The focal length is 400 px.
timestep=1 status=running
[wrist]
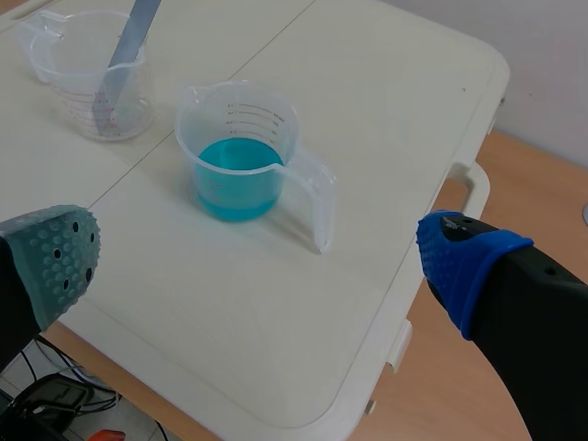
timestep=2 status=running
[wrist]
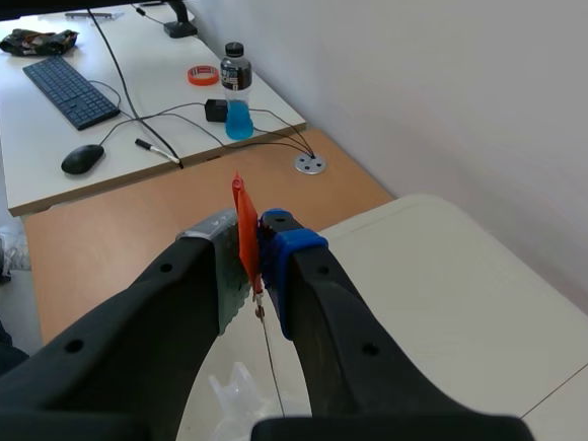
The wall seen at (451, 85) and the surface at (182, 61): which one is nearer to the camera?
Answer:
The wall seen at (451, 85).
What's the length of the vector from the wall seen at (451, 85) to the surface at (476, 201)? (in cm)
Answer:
Approximately 20.1cm.
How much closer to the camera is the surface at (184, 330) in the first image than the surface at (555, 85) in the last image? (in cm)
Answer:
20.3cm.
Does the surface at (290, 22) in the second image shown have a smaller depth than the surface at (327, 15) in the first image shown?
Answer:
No.
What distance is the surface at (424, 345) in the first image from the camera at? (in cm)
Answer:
Approximately 49.6cm.
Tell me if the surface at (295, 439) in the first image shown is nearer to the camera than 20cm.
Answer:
No.
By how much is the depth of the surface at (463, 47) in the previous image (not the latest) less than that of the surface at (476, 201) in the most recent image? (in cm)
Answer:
15.8cm.
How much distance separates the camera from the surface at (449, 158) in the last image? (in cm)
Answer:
Approximately 70.1cm.
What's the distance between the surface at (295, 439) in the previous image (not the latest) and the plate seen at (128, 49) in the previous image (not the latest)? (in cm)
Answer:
Approximately 34.4cm.
